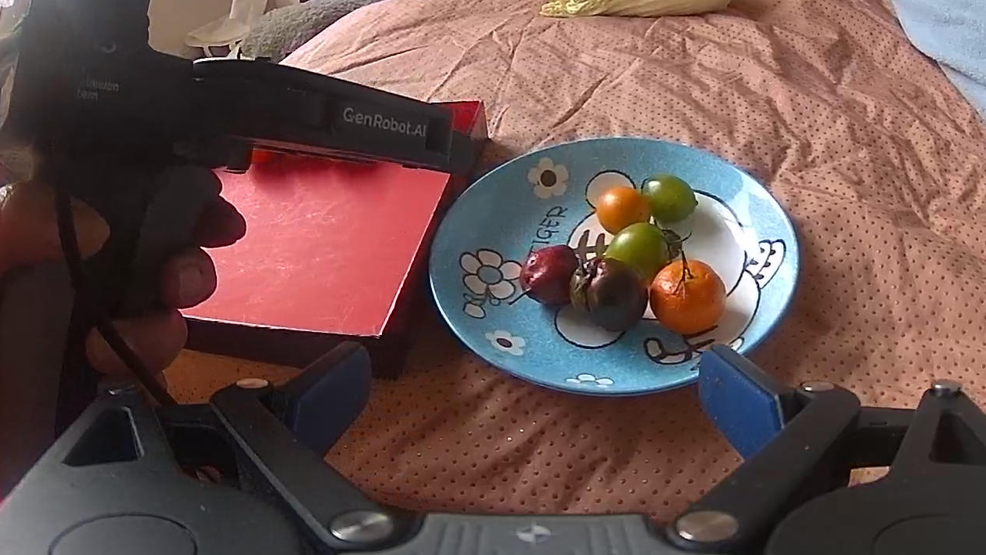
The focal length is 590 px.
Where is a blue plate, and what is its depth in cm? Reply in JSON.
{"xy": [764, 225], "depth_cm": 32.4}
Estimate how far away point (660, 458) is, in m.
0.237
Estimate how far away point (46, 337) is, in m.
0.111
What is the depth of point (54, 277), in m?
0.113
